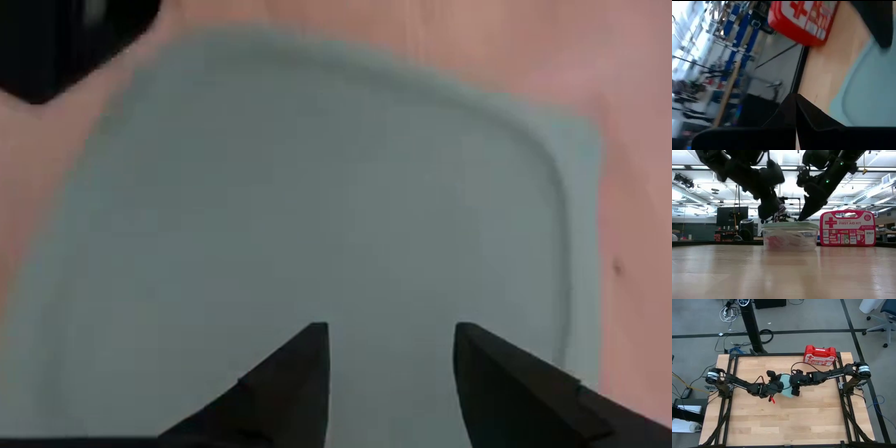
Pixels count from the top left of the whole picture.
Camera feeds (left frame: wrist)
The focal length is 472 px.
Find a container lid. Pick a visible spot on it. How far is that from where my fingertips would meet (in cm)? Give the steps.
Where the fingertips would meet: pixel (392, 342), depth ≈ 10.9 cm
Container lid: pixel (314, 217), depth ≈ 21.4 cm
Ahead = object depth - fingertip depth = 21.4 - 10.9 = 10.5 cm
Right of the fingertips ≈ -2.5 cm
Down from the fingertips ≈ -3.8 cm
Distance = sqrt(ahead^2 + right^2 + down^2) = sqrt(10.5^2 + (-2.5)^2 + (-3.8)^2) = 11.4 cm
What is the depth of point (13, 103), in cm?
21.4
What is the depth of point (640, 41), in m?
0.278
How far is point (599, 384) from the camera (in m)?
0.207
